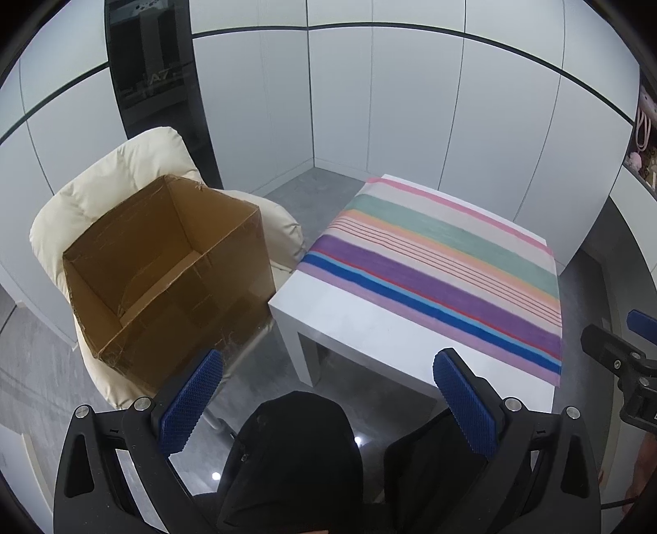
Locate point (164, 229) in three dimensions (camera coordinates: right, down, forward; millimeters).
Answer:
(-368, -87, 478)

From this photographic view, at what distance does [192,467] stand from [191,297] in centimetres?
72.1

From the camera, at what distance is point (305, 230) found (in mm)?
1279

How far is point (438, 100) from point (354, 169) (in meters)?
0.746

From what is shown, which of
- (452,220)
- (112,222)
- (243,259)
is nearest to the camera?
(243,259)

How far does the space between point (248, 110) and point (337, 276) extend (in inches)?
44.67

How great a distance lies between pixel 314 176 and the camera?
1.668 metres

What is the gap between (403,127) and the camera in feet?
3.913

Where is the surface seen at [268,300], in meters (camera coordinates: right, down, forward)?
(-0.106, 0.059, 0.433)

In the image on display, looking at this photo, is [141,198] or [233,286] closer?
[233,286]

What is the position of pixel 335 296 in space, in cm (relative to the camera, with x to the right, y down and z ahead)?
(1.2, 5.1, 43.3)

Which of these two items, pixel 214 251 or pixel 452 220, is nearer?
pixel 214 251

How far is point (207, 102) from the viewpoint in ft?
2.896

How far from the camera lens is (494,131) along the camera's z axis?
2.912 feet

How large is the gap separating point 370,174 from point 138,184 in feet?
4.402

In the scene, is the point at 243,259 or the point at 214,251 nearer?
the point at 214,251

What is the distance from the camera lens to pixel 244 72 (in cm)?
93.1

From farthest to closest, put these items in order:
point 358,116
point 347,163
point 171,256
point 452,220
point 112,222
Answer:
point 347,163
point 358,116
point 452,220
point 171,256
point 112,222

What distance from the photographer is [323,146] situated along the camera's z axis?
5.268ft

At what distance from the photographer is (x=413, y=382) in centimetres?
34.1

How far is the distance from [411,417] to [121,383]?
77.5 centimetres

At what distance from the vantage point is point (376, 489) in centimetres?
51.9

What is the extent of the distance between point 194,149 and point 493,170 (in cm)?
146.1
